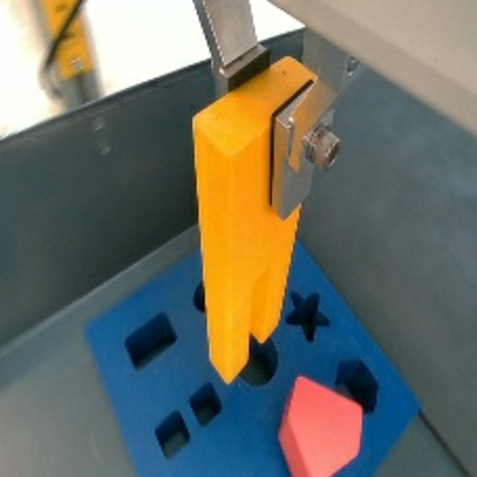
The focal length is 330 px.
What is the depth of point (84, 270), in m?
0.362
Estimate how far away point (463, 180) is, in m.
0.339
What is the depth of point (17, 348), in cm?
33.6
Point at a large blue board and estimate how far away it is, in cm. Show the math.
Pixel: (193, 438)
Opposite edges: (137, 471), (354, 319)
Size in the image = sqrt((354 - 137)^2 + (471 - 319)^2) = 265 px
Physical size ≈ 22.7 cm
Depth = focal length * physical size / size in the image = 330 * 22.7 / 265 = 28.3 cm
